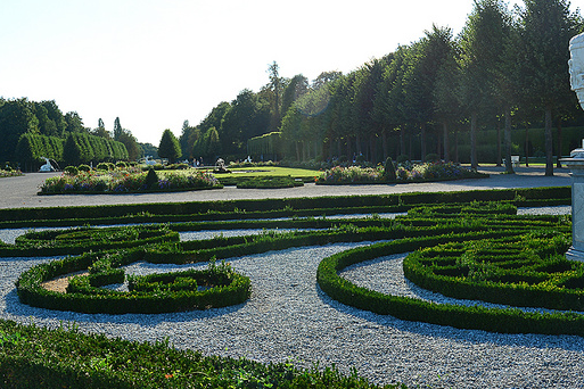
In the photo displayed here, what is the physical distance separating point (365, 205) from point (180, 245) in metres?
6.59

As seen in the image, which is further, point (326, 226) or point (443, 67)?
point (443, 67)

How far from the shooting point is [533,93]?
2764cm

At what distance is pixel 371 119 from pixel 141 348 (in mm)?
42715

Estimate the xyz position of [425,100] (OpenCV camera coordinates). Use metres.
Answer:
(8.11, -5.74, 37.16)

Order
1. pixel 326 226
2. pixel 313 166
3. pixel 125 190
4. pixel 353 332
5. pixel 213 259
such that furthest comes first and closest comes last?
pixel 313 166, pixel 125 190, pixel 326 226, pixel 213 259, pixel 353 332

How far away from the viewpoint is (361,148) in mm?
56610

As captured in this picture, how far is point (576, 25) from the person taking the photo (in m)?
27.7

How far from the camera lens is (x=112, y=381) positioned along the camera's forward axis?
343 cm

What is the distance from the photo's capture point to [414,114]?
3759 cm

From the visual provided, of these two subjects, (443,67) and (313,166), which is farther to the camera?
(313,166)

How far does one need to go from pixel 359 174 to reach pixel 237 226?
1513 cm

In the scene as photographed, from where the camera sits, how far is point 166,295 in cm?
664

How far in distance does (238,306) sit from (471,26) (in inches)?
1163

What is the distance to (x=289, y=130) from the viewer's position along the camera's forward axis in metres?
63.2

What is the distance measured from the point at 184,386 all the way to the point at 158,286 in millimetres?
3950

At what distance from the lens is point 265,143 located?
75360 millimetres

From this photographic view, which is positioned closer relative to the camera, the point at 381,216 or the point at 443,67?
the point at 381,216

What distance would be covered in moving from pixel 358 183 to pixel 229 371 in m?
24.2

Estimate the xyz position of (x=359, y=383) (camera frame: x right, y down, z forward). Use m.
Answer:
(0.37, 1.04, 3.40)

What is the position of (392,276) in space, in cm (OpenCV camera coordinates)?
(128, 105, 786)

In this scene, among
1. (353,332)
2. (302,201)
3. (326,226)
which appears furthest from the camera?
(302,201)

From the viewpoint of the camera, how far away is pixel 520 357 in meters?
4.87
